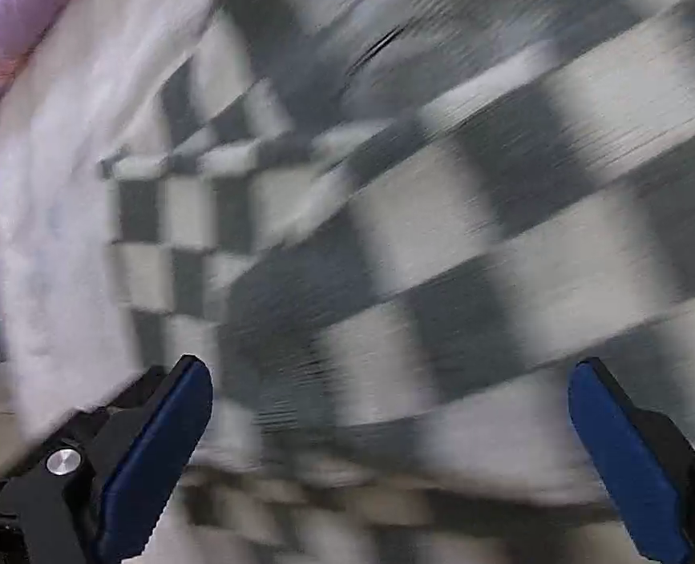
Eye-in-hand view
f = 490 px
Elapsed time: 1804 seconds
What's the z-distance of the checkered sweater at pixel (x=587, y=156) from the camera?
=> 16.8 cm
Depth estimate for pixel (x=488, y=25), please.
=> 18.9 cm
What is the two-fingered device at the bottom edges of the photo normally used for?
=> Gripping and picking up objects
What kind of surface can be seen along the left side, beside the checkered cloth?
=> Pale, whitish fabric
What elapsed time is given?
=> 1804 seconds
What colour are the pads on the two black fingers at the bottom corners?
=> The pads are blue.
